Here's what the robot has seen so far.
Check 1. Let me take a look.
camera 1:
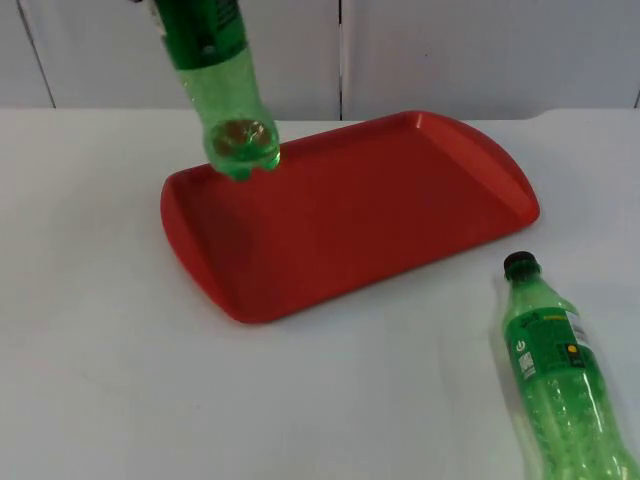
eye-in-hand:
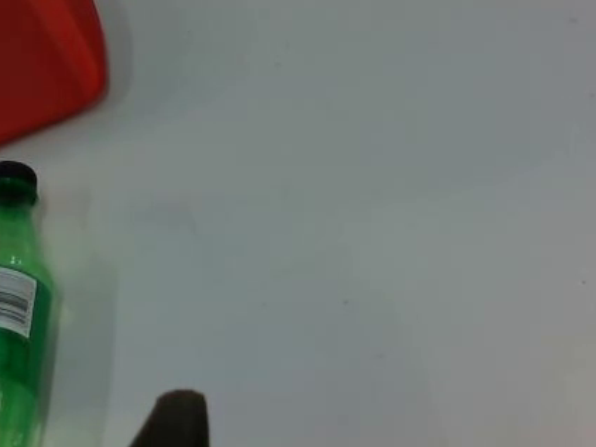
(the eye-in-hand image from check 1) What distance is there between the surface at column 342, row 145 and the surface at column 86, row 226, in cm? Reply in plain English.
approx 16.4 cm
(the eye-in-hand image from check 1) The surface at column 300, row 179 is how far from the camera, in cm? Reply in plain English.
I'd estimate 52.1 cm.
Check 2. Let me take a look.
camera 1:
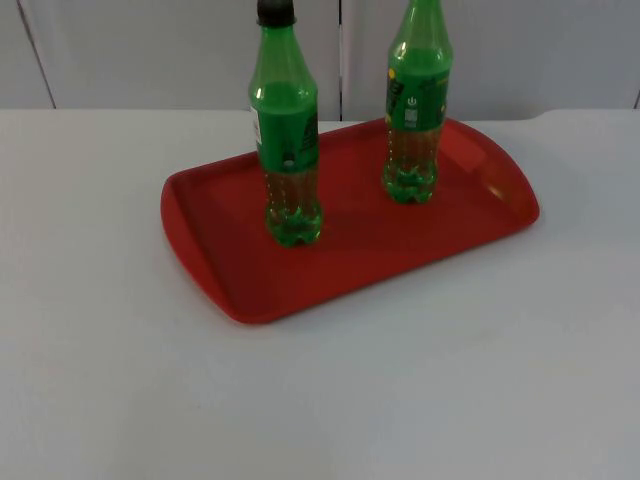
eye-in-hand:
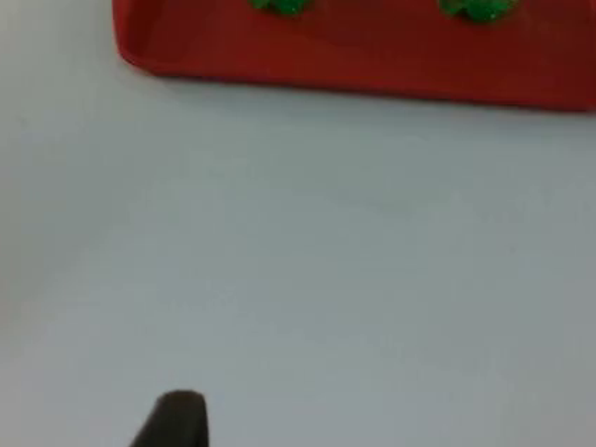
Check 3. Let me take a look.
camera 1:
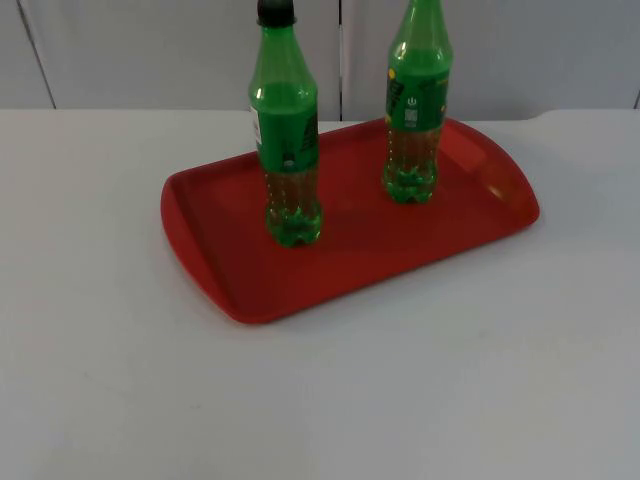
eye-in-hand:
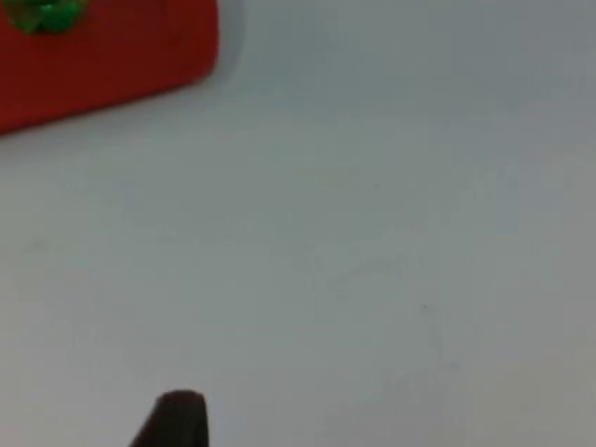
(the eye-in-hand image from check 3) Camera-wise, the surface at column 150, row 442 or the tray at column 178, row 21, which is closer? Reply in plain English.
The surface at column 150, row 442 is nearer.
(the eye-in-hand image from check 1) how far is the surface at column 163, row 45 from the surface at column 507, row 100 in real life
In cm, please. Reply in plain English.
About 23.8 cm.
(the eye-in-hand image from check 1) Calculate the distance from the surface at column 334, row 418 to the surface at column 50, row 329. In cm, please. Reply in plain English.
16.0 cm
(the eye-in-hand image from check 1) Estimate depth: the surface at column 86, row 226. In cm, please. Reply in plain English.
I'd estimate 50.4 cm.
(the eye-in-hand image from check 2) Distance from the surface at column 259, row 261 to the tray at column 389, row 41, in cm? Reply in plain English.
Around 21.6 cm, point to point.
